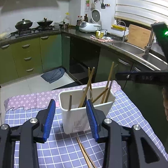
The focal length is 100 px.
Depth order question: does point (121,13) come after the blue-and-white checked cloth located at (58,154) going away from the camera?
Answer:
yes
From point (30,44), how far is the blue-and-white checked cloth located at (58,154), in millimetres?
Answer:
1535 millimetres
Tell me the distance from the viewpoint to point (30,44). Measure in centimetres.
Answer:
128.5 centimetres
